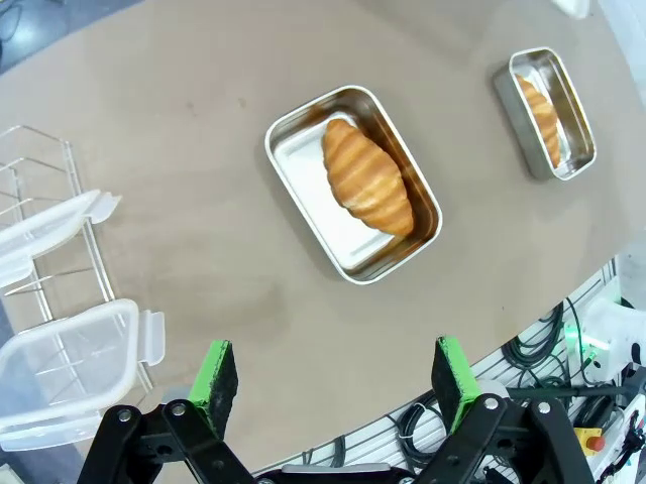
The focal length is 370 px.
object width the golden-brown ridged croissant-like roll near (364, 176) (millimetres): 71
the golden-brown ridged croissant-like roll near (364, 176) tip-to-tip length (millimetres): 127
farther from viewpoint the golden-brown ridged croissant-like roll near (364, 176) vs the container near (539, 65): container
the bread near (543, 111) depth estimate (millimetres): 406
